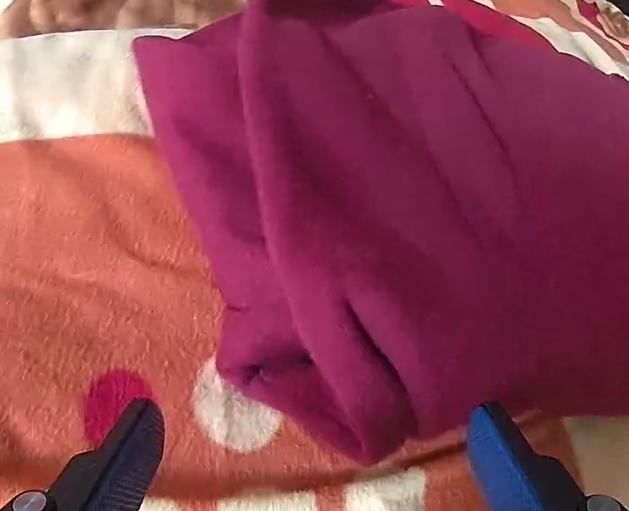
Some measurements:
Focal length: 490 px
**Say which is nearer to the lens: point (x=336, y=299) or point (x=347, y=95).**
Going with point (x=336, y=299).

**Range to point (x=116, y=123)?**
19 centimetres, roughly.

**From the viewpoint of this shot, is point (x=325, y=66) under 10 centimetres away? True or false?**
False

